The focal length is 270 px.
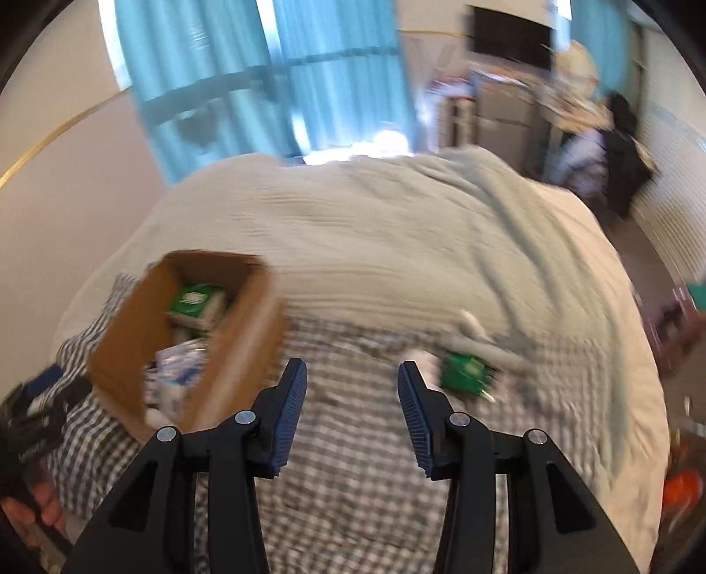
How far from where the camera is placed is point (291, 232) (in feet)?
1.870

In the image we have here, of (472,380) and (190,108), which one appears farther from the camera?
(190,108)

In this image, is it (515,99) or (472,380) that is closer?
(472,380)

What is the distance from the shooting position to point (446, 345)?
1.189ft

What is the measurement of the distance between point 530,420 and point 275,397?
370mm

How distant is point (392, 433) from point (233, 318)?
24.5cm

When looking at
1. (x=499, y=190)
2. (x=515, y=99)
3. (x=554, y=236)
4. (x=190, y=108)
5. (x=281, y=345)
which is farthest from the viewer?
(x=515, y=99)

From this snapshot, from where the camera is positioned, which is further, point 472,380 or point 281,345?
point 281,345

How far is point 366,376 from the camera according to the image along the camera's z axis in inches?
14.82

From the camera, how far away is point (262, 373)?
0.350 m

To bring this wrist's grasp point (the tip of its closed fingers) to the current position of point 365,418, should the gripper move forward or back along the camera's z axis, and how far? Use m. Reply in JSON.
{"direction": "forward", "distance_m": 0.208}

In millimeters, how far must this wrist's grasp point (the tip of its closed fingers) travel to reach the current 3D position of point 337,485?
239

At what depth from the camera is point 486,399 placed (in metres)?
0.332

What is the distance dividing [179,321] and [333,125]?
7.578 ft

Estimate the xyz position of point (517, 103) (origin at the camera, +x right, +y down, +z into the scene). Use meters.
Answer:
(1.164, -1.353, 1.295)

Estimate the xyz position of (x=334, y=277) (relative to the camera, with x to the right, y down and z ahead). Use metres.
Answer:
(-0.030, -0.029, 0.447)

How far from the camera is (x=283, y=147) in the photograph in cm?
177.1

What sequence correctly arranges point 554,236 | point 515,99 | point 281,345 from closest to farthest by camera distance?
point 281,345, point 554,236, point 515,99

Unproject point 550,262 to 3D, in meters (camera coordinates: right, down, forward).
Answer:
(0.355, -0.059, 0.394)

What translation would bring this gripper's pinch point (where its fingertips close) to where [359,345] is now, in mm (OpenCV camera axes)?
(9, 37, 267)

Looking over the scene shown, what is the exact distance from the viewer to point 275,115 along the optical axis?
61.22 inches

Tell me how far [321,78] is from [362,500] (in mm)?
2554

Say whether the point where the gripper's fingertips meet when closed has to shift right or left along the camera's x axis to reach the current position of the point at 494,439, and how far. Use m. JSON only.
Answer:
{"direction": "right", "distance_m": 0.042}

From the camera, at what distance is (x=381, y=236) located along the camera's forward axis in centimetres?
53.7

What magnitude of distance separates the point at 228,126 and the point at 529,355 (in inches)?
63.76

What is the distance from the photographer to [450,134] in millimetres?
1579

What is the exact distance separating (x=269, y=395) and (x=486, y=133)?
2.104 m
